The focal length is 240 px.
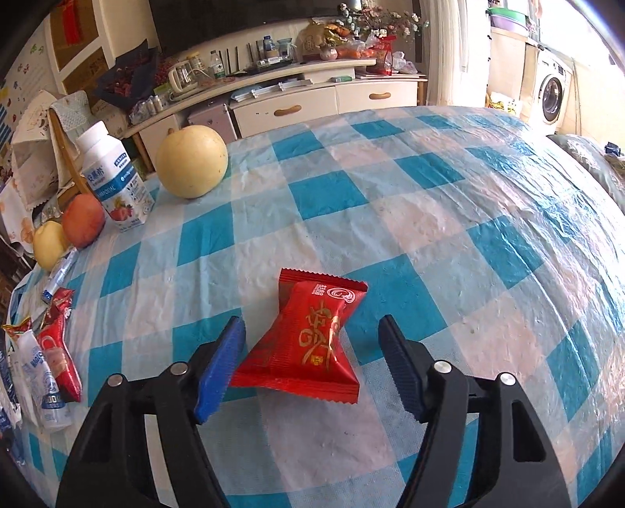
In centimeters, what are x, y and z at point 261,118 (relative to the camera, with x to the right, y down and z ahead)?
(-28.1, -74.3, 110.2)

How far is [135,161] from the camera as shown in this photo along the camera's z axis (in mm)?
1095

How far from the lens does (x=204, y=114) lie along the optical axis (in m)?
0.979

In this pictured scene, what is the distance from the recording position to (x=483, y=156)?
220 millimetres

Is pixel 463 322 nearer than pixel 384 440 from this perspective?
No

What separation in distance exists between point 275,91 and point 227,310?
4.287 ft

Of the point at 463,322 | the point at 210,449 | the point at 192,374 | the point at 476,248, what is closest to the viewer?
the point at 192,374

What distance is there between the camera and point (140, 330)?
0.471 ft

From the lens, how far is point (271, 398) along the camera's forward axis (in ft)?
0.358

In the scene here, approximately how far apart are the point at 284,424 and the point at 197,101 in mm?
1367

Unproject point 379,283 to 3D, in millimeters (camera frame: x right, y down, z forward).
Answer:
(40, 15, 143)

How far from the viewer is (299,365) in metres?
0.090

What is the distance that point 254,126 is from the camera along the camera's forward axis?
112.1cm

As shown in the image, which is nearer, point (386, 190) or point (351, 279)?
point (351, 279)

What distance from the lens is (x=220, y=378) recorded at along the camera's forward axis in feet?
0.254

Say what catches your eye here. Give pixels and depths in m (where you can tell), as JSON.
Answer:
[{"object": "table", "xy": [410, 203], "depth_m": 0.183}, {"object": "washing machine", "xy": [552, 93]}, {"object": "red candy wrapper", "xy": [308, 339], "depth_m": 0.098}, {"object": "long white cabinet", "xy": [312, 101], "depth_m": 1.097}]

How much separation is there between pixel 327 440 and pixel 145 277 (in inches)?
7.59

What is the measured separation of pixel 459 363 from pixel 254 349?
108 millimetres
